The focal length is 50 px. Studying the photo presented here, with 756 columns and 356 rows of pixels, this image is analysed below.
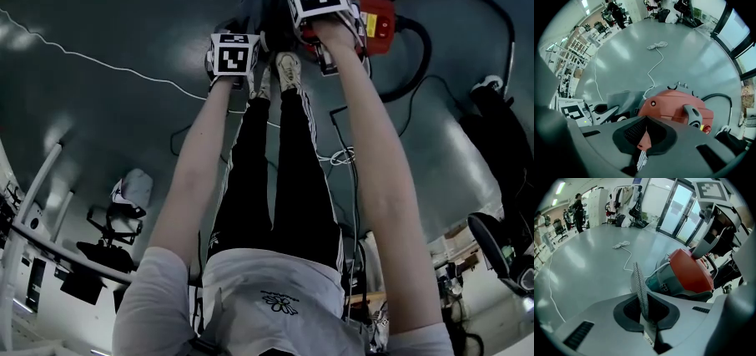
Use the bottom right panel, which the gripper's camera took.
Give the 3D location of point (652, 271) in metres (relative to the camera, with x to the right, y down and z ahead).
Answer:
(0.087, 0.045, 0.608)

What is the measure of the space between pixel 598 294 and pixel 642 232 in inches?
65.07

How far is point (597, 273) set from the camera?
40.6 cm

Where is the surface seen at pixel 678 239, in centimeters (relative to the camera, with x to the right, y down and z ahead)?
(152.9, -126.2, 202.0)

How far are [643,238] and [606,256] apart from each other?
94.7 cm

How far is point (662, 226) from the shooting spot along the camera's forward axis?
6.099 ft

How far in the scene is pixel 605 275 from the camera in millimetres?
427

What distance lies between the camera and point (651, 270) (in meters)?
0.612

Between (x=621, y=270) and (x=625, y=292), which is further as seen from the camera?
(x=621, y=270)

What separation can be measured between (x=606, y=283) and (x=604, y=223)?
2.443 metres

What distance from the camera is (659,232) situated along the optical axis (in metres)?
1.992

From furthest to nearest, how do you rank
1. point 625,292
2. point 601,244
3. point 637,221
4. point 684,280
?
point 637,221 > point 601,244 > point 625,292 > point 684,280

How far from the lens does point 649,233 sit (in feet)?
4.934

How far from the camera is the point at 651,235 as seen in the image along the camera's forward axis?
1.434 meters

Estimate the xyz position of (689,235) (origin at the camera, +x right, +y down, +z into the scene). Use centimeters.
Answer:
(198.1, -141.9, 173.5)

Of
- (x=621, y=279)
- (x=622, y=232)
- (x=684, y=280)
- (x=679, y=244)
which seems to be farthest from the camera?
(x=679, y=244)

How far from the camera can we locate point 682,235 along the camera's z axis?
1.835m

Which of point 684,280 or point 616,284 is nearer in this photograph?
point 684,280

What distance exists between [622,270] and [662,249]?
0.892 m

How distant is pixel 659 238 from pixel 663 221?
3.254 ft

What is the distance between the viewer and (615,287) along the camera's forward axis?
39.0 cm

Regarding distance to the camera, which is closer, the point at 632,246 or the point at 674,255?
the point at 674,255

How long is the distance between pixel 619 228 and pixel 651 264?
4.852ft
